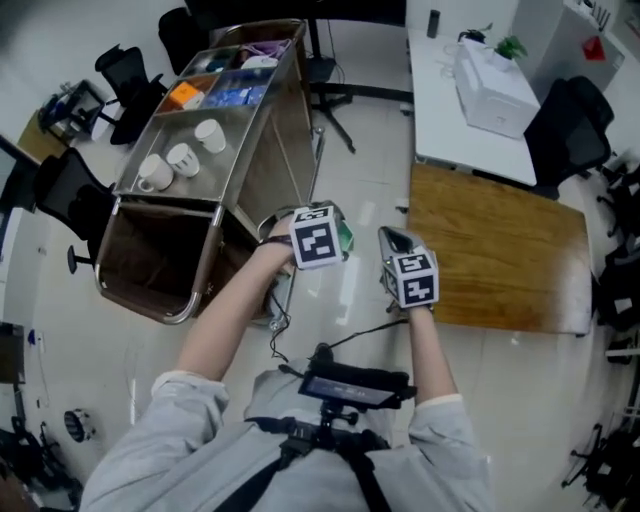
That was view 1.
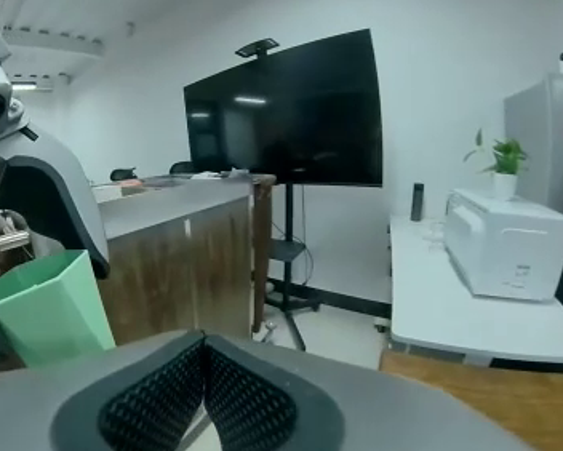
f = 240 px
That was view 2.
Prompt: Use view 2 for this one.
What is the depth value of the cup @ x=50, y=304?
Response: 8 cm from the camera.

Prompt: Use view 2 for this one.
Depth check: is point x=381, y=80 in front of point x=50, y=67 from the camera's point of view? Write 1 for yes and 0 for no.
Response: 1

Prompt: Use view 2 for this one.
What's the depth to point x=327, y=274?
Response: 183 cm.

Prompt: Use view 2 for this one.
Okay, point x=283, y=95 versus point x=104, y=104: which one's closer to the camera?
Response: Point x=283, y=95.

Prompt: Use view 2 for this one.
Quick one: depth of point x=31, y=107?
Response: Its depth is about 208 cm.

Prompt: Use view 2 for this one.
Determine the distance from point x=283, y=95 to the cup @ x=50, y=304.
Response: My estimate is 128 cm.

